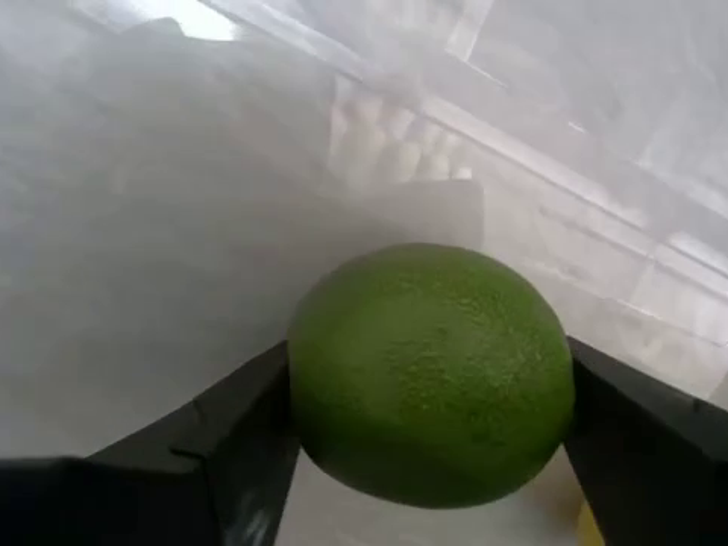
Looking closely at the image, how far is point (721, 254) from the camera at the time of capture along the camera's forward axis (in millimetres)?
142

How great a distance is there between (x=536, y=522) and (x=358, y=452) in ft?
0.35

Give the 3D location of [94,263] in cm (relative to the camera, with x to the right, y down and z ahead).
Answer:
(-5.8, -0.2, 10.6)

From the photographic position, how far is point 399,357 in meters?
0.08

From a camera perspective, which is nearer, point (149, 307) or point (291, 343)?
point (291, 343)

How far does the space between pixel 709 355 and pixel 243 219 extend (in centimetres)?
14.7

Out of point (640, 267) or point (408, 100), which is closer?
point (408, 100)

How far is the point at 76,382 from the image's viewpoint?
0.368 feet

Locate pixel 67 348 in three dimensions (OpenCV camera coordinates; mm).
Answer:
(-66, 17, 110)

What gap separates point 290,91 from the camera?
0.11 m

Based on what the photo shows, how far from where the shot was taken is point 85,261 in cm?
10.6

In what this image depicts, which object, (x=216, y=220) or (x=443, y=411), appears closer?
(x=443, y=411)

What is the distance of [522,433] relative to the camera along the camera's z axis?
7.8 centimetres

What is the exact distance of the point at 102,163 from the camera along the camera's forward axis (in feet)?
0.33

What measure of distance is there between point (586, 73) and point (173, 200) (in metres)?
0.10

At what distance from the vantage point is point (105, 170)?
10.2 cm

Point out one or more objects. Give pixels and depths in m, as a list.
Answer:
- green lime (429, 373): 0.077 m

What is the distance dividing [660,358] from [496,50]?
105 mm
